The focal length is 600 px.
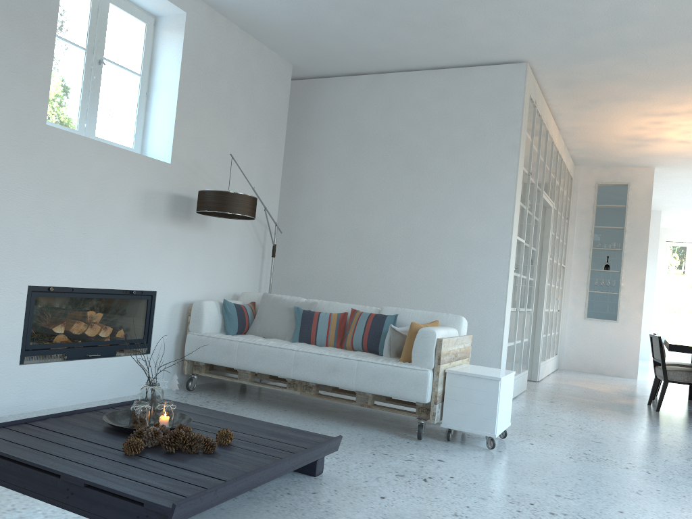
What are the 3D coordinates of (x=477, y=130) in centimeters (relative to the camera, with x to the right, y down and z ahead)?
(125, -130, 570)

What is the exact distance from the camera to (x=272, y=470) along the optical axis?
2551 mm

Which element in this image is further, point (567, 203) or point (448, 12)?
point (567, 203)

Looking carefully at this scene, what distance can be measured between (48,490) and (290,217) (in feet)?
14.8

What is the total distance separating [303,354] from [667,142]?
6.03 m

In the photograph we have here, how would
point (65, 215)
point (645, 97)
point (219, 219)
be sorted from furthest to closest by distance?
1. point (645, 97)
2. point (219, 219)
3. point (65, 215)

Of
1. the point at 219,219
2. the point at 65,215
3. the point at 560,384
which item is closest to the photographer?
the point at 65,215

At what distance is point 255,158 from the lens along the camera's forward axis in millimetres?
5802

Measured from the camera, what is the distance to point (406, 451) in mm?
3747

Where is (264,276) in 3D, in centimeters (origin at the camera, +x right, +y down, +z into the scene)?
(-83, 10, 609)

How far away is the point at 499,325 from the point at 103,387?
3378 millimetres

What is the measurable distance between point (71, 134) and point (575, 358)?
805 cm

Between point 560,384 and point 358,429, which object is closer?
point 358,429

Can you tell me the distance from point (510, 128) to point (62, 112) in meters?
3.78

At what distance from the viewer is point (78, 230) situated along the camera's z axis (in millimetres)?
4055

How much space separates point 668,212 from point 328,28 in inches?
417

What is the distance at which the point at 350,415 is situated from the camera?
4.64 metres

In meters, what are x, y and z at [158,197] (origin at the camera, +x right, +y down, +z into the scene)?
(-1.47, -0.54, 4.69)

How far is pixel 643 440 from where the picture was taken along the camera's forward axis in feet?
15.5

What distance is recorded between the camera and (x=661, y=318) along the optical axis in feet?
50.7

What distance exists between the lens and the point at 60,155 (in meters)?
3.89

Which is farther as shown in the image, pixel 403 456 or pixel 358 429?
pixel 358 429

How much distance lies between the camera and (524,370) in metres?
6.67
